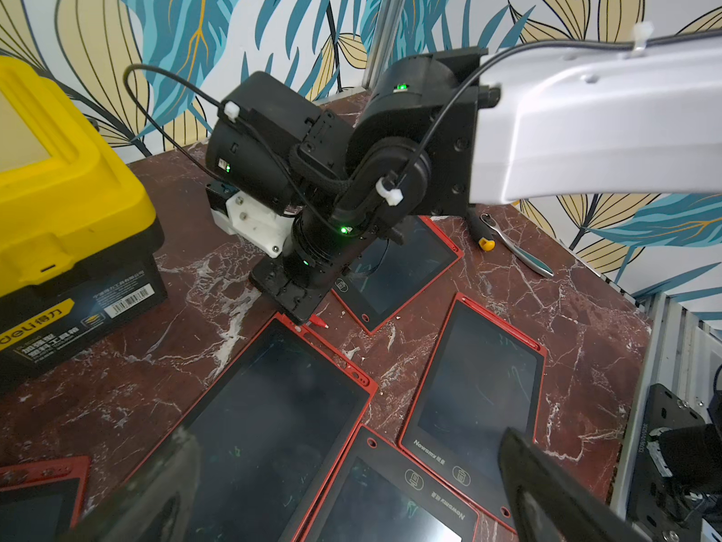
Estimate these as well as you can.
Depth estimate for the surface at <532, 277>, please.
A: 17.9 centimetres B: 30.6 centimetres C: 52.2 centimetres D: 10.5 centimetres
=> C
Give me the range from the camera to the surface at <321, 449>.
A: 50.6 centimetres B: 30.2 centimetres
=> B
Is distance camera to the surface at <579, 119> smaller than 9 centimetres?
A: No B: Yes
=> A
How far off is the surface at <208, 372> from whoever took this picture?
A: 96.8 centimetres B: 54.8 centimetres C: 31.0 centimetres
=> C
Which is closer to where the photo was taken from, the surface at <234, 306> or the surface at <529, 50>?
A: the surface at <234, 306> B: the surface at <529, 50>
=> B
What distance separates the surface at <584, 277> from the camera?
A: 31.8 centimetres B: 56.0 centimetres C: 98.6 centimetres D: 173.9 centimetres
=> B
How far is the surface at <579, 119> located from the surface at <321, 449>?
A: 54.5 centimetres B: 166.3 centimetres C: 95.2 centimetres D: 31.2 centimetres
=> D
